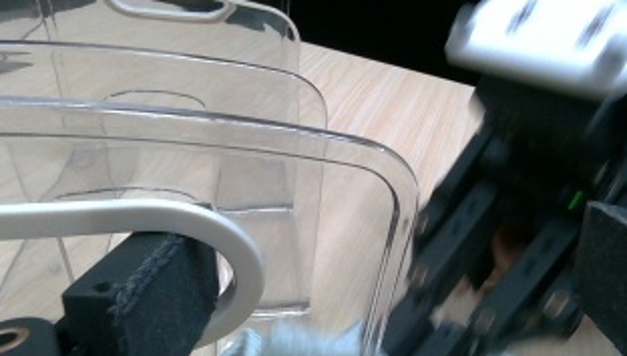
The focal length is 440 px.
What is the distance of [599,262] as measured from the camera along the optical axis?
0.258 ft

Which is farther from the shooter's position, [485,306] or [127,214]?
[485,306]

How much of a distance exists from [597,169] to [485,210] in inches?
1.48

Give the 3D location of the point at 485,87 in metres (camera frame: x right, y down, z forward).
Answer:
(0.052, -0.027, 0.128)

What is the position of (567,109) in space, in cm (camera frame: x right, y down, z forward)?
(6.6, -1.8, 10.8)

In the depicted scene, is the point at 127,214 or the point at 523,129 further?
the point at 523,129

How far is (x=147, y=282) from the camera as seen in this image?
66 millimetres

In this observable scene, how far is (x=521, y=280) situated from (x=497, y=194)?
0.112 ft

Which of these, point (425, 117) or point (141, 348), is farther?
point (425, 117)

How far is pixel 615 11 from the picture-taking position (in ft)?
0.333

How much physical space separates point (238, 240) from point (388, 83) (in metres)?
0.419

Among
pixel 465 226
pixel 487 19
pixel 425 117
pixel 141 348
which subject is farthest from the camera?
pixel 425 117

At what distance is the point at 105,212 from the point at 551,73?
102 mm

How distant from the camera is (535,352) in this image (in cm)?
21.4

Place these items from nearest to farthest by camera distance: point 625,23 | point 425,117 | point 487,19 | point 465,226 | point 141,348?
point 141,348 → point 625,23 → point 487,19 → point 465,226 → point 425,117

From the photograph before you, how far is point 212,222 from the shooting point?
82mm

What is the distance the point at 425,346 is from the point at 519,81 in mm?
82

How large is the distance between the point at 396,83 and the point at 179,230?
16.87 inches

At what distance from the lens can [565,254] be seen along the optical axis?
126 mm

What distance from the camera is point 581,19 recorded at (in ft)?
0.341

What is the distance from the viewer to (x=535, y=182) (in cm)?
13.8

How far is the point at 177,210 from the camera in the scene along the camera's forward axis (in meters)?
0.081

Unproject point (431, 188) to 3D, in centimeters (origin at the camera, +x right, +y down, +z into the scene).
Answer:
(8.9, 0.8, 32.1)
